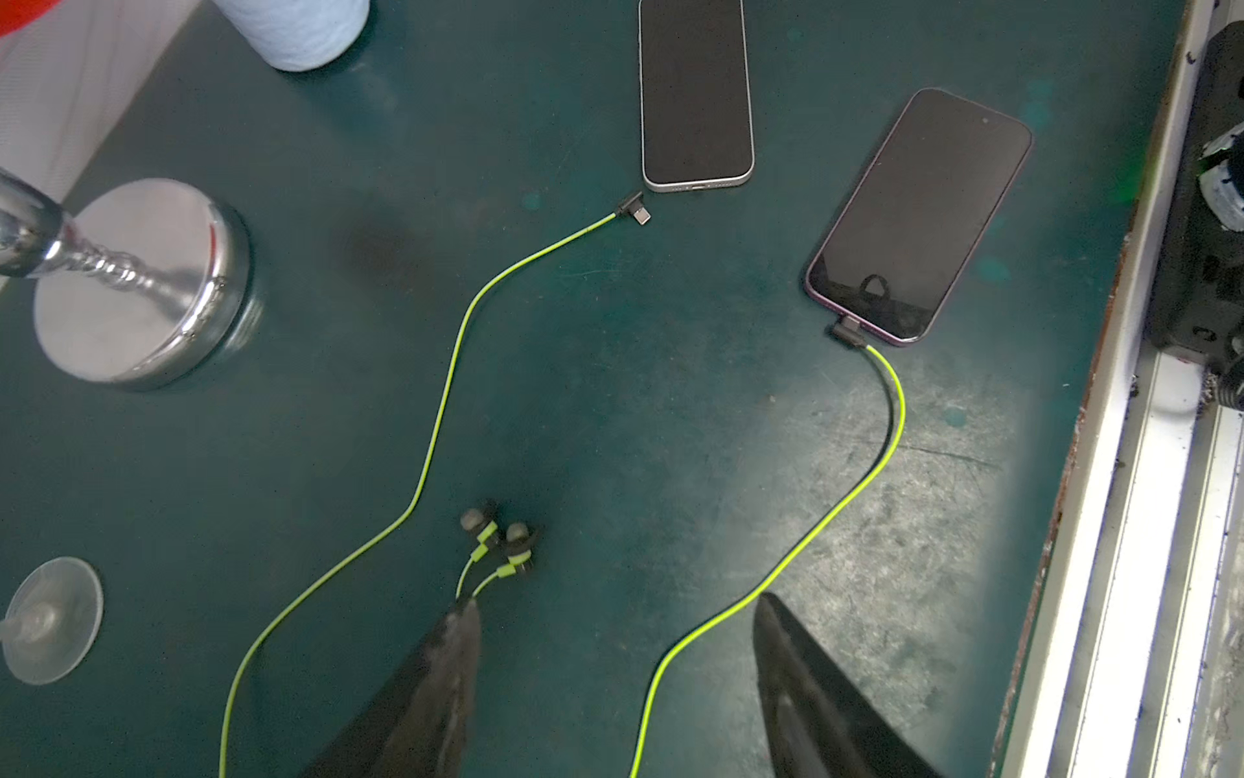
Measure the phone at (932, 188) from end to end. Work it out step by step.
Real size ≈ 15.1 cm
Opposite edges: (856, 319), (981, 105)
Size in pixels = √((981 − 856)² + (319 − 105)²) = 248 px
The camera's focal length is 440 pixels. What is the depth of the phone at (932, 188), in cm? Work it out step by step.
Distance from the camera = focal length × real size ÷ size in pixels = 440 × 15.1 ÷ 248 = 26.8 cm
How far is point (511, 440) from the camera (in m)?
0.264
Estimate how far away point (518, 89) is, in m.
0.317
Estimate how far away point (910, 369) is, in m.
0.242
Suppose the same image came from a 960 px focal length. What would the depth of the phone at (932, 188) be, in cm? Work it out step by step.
Distance from the camera = focal length × real size ÷ size in pixels = 960 × 15.1 ÷ 248 = 58.5 cm
